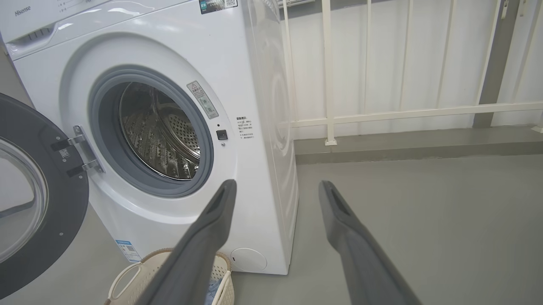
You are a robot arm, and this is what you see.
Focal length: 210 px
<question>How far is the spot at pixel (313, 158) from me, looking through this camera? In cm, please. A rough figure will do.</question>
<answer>Its depth is about 118 centimetres.</answer>
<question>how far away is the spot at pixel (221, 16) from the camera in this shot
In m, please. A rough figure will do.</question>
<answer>0.33 metres from the camera.</answer>
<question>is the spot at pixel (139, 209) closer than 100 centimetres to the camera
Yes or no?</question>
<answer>Yes</answer>
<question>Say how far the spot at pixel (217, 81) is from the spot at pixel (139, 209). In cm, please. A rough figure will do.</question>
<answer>About 45 centimetres.</answer>
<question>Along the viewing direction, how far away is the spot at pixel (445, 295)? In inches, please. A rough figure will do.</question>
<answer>Around 19 inches.</answer>
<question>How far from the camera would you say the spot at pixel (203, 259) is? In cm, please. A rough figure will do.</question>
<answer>I'd say 6 centimetres.</answer>
